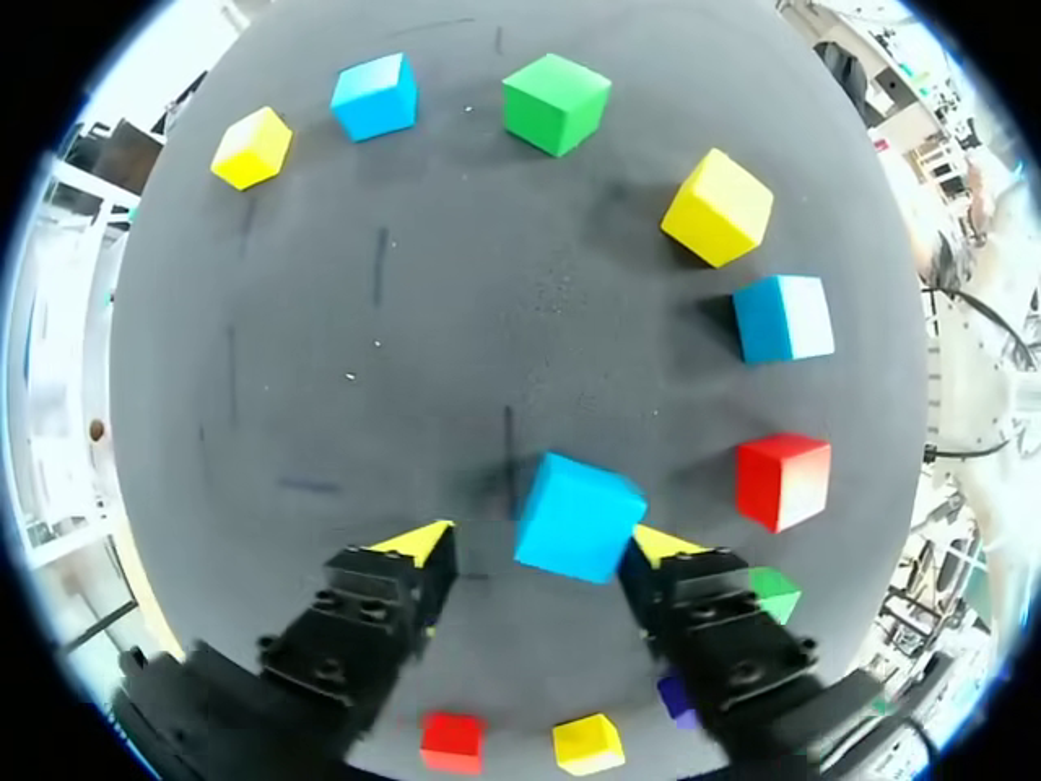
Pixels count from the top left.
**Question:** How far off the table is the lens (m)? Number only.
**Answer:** 0.120

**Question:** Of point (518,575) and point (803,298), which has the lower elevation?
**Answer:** point (518,575)

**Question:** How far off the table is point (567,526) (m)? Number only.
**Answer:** 0.034

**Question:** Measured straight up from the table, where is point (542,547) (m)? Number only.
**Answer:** 0.033

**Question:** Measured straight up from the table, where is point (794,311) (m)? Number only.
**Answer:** 0.032

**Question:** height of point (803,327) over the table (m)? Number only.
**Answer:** 0.032

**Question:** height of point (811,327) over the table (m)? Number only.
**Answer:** 0.032

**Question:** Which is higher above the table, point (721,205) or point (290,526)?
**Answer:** point (721,205)

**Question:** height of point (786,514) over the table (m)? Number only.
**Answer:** 0.030

